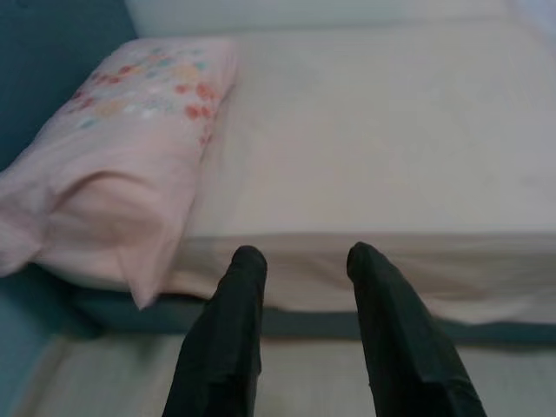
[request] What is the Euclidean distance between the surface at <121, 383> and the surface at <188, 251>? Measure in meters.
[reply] about 0.471 metres
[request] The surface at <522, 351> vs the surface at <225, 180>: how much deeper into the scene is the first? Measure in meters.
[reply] about 0.143 metres
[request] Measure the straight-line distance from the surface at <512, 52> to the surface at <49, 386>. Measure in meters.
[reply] about 1.406 metres
